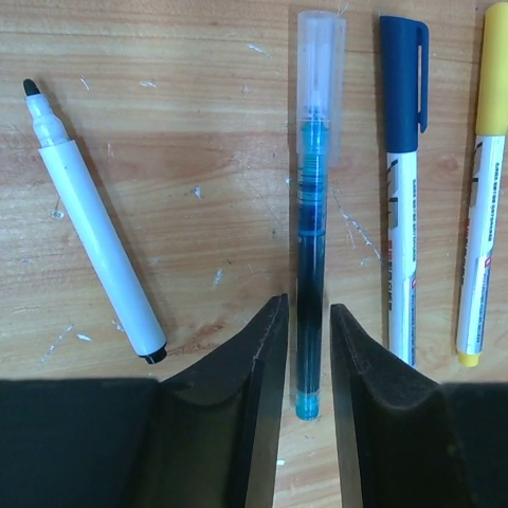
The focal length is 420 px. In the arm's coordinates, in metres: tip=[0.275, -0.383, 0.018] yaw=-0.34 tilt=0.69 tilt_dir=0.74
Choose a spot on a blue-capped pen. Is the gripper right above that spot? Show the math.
Blue-capped pen: at (400, 213)
Spot straight below the gripper: (306, 309)
Error right in the picture ~ 0.032 m
Error up in the picture ~ 0.035 m
Picture right, in the arm's axes = (cos(yaw), sin(yaw)) = (cos(-0.34), sin(-0.34)) = (0.943, -0.333)
Picture up, in the arm's axes = (-sin(yaw), cos(yaw)) = (0.333, 0.943)
Move = error right * picture right + error up * picture up = 0.032 * (0.943, -0.333) + 0.035 * (0.333, 0.943) = (0.042, 0.022) m
Goal = tip + move = (0.275, -0.383) + (0.042, 0.022) = (0.317, -0.361) m
Length of the move = sqrt(0.042**2 + 0.022**2) = 0.047 m
Lined up (within 0.02 m)? 0.047 >= 0.02, so no
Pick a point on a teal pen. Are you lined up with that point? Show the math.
Teal pen: at (310, 243)
Spot straight below the gripper: (306, 309)
Error right in the picture ~ 0.000 m
Error up in the picture ~ 0.025 m
Picture right, in the arm's axes = (cos(yaw), sin(yaw)) = (cos(-0.34), sin(-0.34)) = (0.943, -0.333)
Picture up, in the arm's axes = (-sin(yaw), cos(yaw)) = (0.333, 0.943)
Move = error right * picture right + error up * picture up = 0.000 * (0.943, -0.333) + 0.025 * (0.333, 0.943) = (0.008, 0.024) m
Goal = tip + move = (0.275, -0.383) + (0.008, 0.024) = (0.283, -0.359) m
Length of the move = sqrt(0.008**2 + 0.024**2) = 0.025 m
Lined up (within 0.02 m)? 0.025 >= 0.02, so no
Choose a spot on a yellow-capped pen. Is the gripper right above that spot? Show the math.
Yellow-capped pen: at (487, 191)
Spot straight below the gripper: (306, 309)
Error right in the picture ~ 0.069 m
Error up in the picture ~ 0.042 m
Picture right, in the arm's axes = (cos(yaw), sin(yaw)) = (cos(-0.34), sin(-0.34)) = (0.943, -0.333)
Picture up, in the arm's axes = (-sin(yaw), cos(yaw)) = (0.333, 0.943)
Move = error right * picture right + error up * picture up = 0.069 * (0.943, -0.333) + 0.042 * (0.333, 0.943) = (0.079, 0.017) m
Goal = tip + move = (0.275, -0.383) + (0.079, 0.017) = (0.354, -0.366) m
Length of the move = sqrt(0.079**2 + 0.017**2) = 0.081 m
Lined up (within 0.02 m)? 0.081 >= 0.02, so no
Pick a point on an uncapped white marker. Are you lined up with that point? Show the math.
Uncapped white marker: at (95, 228)
Spot straight below the gripper: (306, 309)
Error right in the picture ~ -0.065 m
Error up in the picture ~ 0.034 m
Picture right, in the arm's axes = (cos(yaw), sin(yaw)) = (cos(-0.34), sin(-0.34)) = (0.943, -0.333)
Picture up, in the arm's axes = (-sin(yaw), cos(yaw)) = (0.333, 0.943)
Move = error right * picture right + error up * picture up = -0.065 * (0.943, -0.333) + 0.034 * (0.333, 0.943) = (-0.050, 0.054) m
Goal = tip + move = (0.275, -0.383) + (-0.050, 0.054) = (0.225, -0.329) m
Length of the move = sqrt((-0.050)**2 + 0.054**2) = 0.074 m
Lined up (within 0.02 m)? 0.074 >= 0.02, so no
